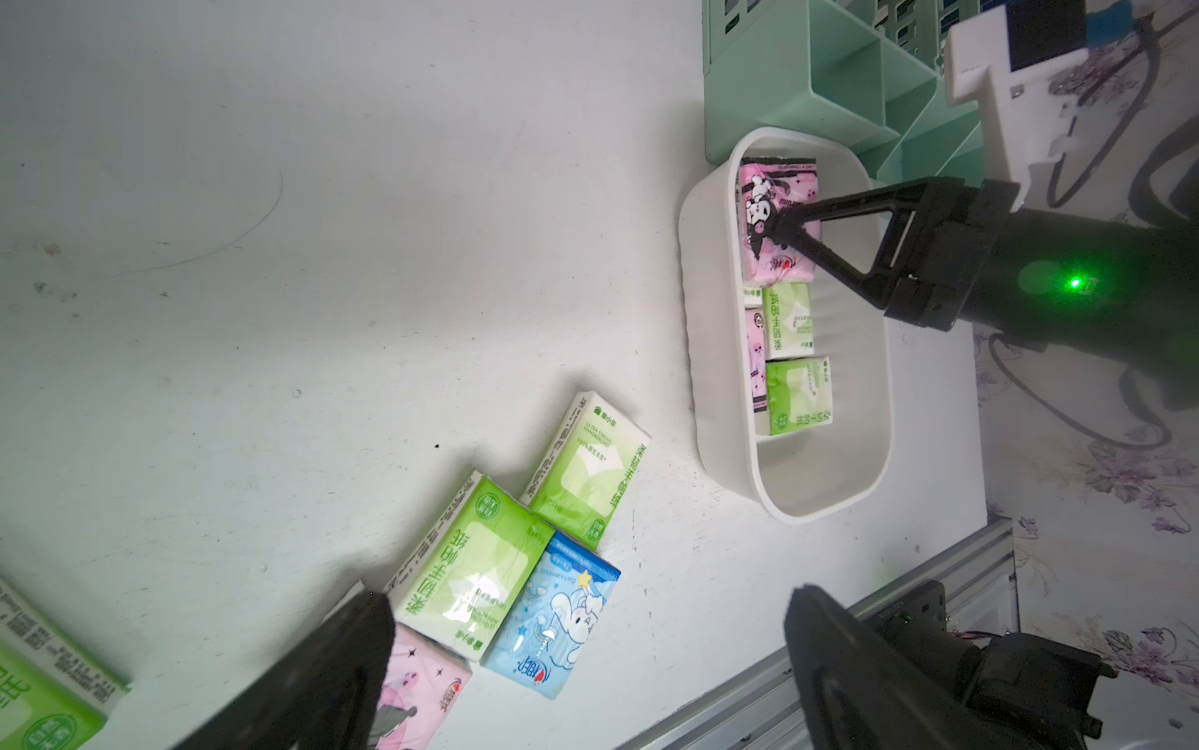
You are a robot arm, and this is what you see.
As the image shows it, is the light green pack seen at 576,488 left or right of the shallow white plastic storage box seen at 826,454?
left
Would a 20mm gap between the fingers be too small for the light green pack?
Yes
